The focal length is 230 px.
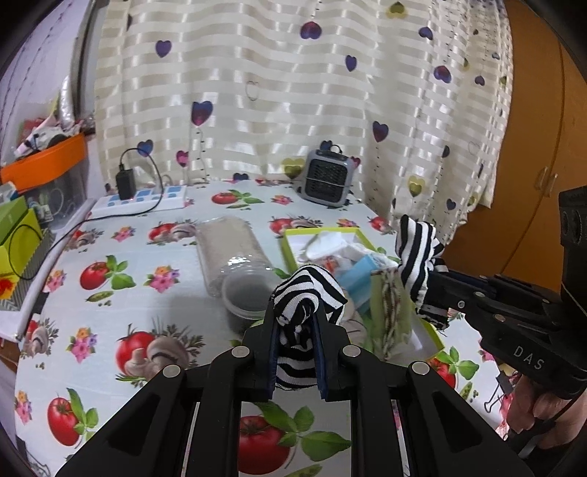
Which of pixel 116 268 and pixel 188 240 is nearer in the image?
pixel 116 268

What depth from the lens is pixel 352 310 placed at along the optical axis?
237 millimetres

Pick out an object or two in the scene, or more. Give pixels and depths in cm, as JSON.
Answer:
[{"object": "sock", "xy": [308, 305], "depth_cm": 10.3}]

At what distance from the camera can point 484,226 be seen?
2.396 feet

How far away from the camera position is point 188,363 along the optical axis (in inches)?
8.44

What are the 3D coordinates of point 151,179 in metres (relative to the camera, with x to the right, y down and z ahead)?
(-0.395, -0.195, 0.523)

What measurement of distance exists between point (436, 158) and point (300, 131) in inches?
19.54

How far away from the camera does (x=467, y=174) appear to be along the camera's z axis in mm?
655

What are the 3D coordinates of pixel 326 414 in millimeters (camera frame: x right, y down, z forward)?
(35, 175, 191)

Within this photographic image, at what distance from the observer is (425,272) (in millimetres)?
124

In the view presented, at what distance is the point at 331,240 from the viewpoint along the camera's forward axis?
1.156 feet

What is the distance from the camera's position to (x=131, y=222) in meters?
0.402

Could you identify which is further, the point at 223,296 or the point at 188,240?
the point at 188,240

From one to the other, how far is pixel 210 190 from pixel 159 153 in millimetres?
182

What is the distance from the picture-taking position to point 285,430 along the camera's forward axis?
173 millimetres

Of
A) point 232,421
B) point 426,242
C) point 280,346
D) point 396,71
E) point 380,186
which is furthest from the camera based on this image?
point 380,186

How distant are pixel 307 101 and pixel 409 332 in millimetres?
577

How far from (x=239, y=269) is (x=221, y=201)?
1.026 ft
